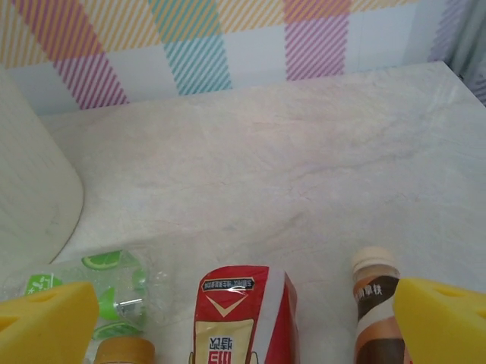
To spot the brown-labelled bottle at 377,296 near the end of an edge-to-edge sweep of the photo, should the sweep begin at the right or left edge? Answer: left
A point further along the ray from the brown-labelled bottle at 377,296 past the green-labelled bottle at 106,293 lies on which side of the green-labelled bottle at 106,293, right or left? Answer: left
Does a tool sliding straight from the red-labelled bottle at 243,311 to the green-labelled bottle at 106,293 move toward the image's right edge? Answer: no
